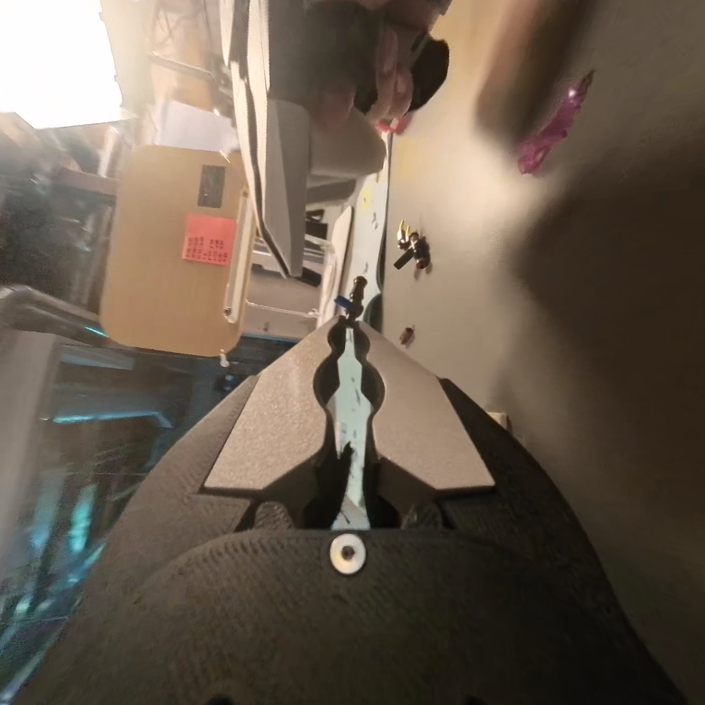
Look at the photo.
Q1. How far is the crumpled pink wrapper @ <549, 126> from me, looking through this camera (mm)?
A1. 109 mm.

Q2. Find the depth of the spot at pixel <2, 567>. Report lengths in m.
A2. 2.119 m.

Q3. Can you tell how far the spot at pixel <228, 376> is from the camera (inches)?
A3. 184.1 in.

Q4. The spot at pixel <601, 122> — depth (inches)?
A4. 3.7 in.

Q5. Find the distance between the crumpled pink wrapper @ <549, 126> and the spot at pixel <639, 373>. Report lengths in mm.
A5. 95 mm.

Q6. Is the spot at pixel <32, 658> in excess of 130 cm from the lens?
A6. Yes.

